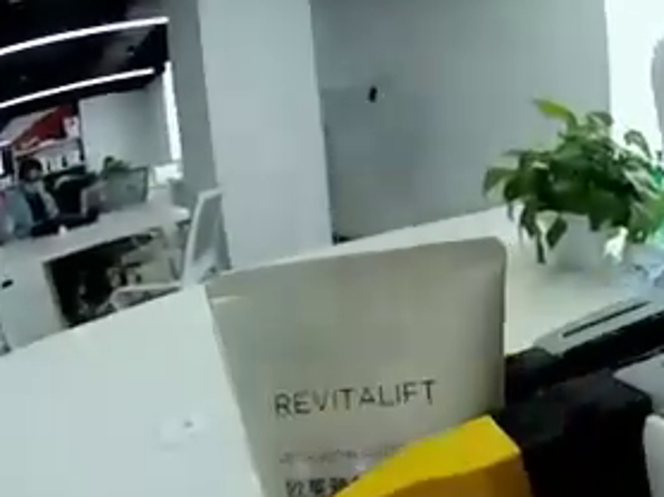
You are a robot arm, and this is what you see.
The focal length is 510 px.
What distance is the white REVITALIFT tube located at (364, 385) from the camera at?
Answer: 0.09 metres
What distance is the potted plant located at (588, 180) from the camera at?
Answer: 0.89 metres
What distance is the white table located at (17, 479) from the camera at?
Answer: 0.50 metres
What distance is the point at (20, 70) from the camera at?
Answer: 4.66 metres
